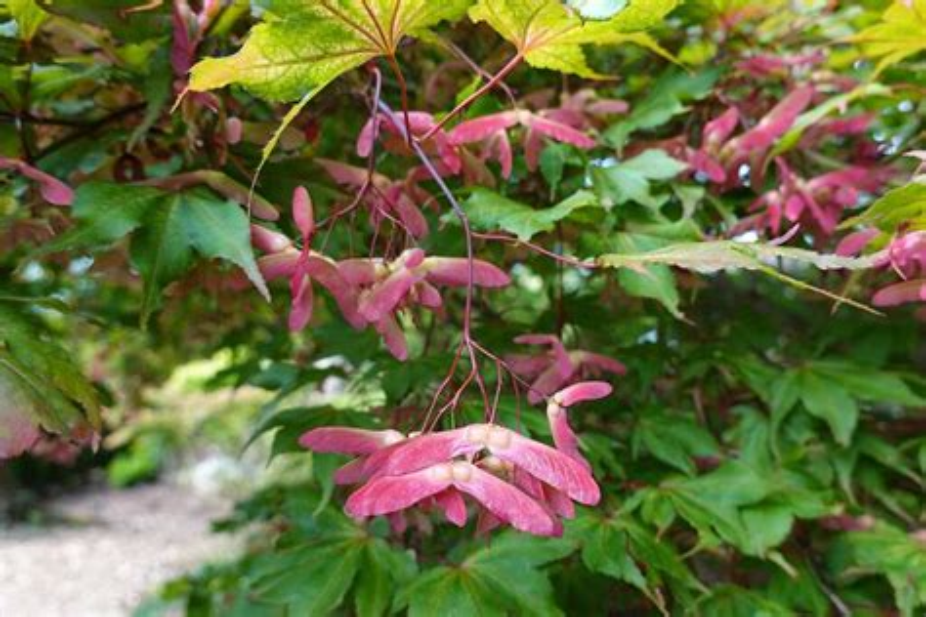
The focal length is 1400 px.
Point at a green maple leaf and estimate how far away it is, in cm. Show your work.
Position in the image: (741, 260)
Edges: (600, 256), (872, 266)
Span in the image = √((872 − 600)² + (266 − 256)²) = 272 px
Physical span ≈ 4.1 cm
Distance from the camera = focal length × physical span ÷ span in the image = 1400 × 4.1 ÷ 272 = 21.1 cm
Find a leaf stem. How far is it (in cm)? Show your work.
Position in the image: (475, 94)
Edges: (420, 139), (522, 55)
Span in the image = √((522 − 420)² + (139 − 55)²) = 132 px
Physical span ≈ 2.2 cm
Distance from the camera = focal length × physical span ÷ span in the image = 1400 × 2.2 ÷ 132 = 23.3 cm
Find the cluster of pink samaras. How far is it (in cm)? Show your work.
Position in the image: (467, 471)
Edges: (307, 448), (589, 467)
Span in the image = √((589 − 307)² + (467 − 448)²) = 283 px
Physical span ≈ 4.0 cm
Distance from the camera = focal length × physical span ÷ span in the image = 1400 × 4.0 ÷ 283 = 19.8 cm
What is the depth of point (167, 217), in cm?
24.6
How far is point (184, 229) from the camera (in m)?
0.244
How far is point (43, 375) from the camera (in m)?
0.239
